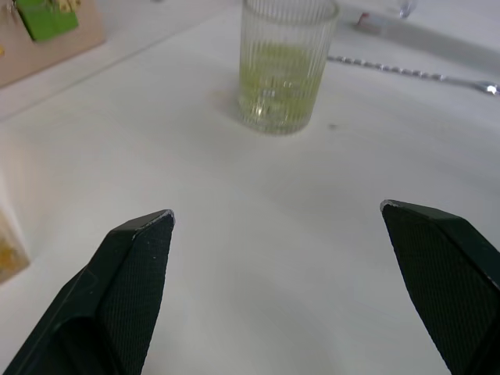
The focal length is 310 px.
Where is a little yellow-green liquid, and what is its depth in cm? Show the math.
Position in the image: (278, 81)
Edge pixels: (279, 133), (281, 44)
Span in the image = √((281 − 279)² + (133 − 44)²) = 89 px
True span ≈ 7.3 cm
Depth = focal length × true span ÷ span in the image = 310 × 7.3 ÷ 89 = 25.4 cm
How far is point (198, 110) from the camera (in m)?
0.280
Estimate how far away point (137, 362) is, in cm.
7.1
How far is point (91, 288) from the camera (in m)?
0.060
